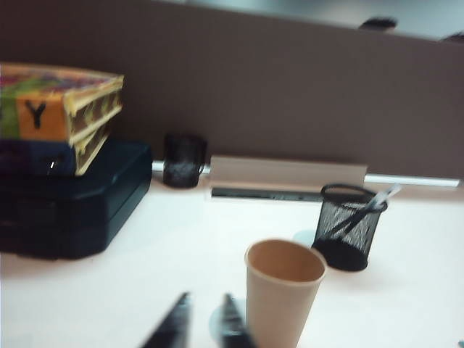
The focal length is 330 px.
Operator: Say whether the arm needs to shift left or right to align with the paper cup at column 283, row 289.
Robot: Right.
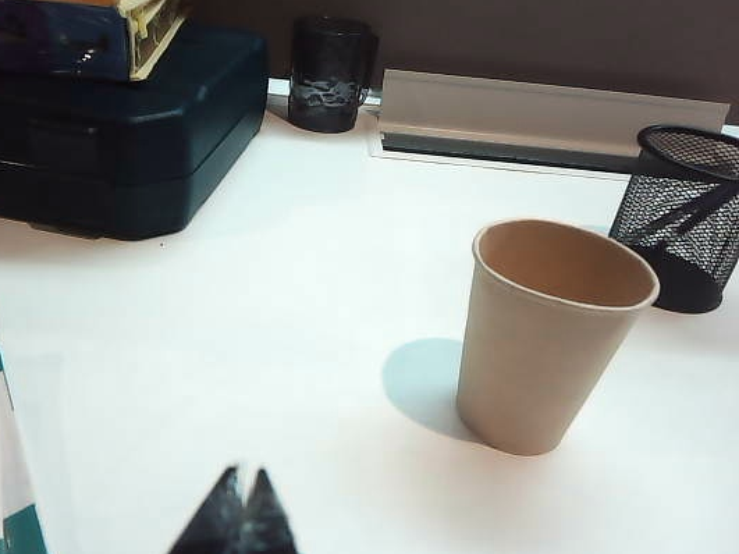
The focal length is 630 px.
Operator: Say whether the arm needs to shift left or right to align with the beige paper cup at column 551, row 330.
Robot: Right.
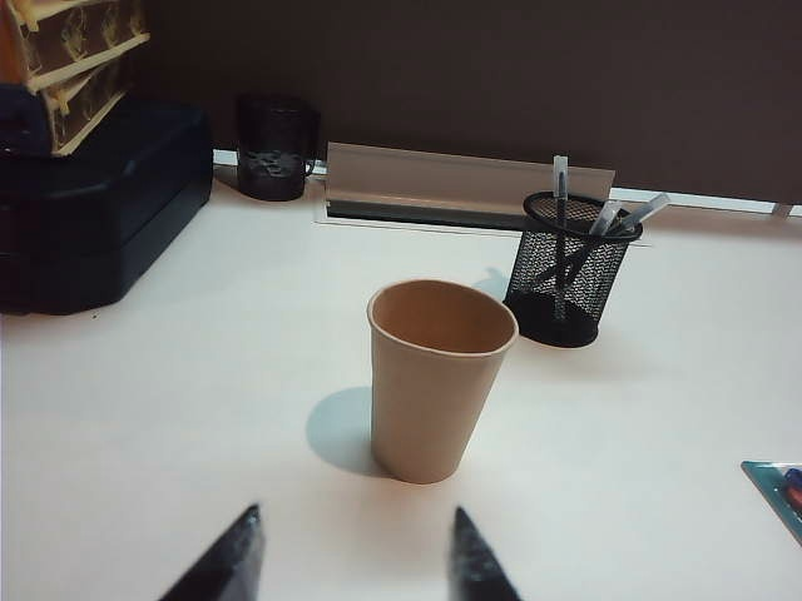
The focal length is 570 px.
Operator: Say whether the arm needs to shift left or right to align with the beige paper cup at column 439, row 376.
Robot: Right.
